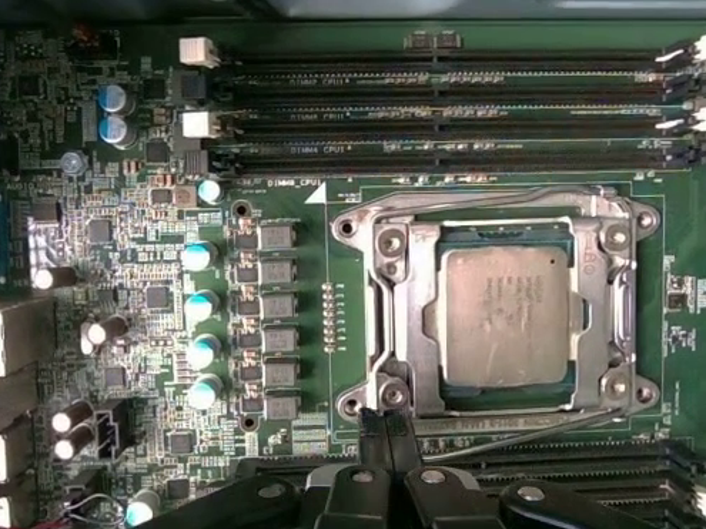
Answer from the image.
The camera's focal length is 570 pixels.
Where along the depth axis is the cpu at <514, 315>, counting from the camera?
Answer: 17.3cm
I need to know if the spot at <117, 72> is closer than 8cm to the camera.
Answer: no
distance from camera to the spot at <294, 227>?
Answer: 17.5cm
For this image, determine the depth of the spot at <60, 412>.
Answer: 16.8cm
Along the viewing direction, how far away is the spot at <536, 86>?
Answer: 17.3cm
How far back from the lens is the spot at <562, 73>?
Answer: 17.4cm
